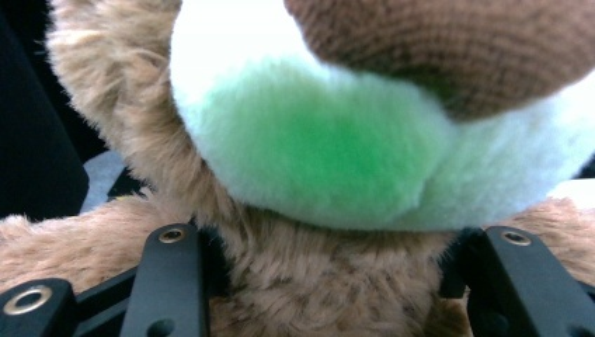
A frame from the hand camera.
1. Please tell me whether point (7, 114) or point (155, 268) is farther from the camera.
point (7, 114)
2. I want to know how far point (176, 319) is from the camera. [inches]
2.0 inches
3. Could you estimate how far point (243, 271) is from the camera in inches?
2.9 inches
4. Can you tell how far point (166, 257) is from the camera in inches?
2.6 inches
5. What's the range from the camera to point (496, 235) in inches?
2.8 inches
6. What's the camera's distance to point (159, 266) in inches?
2.5 inches
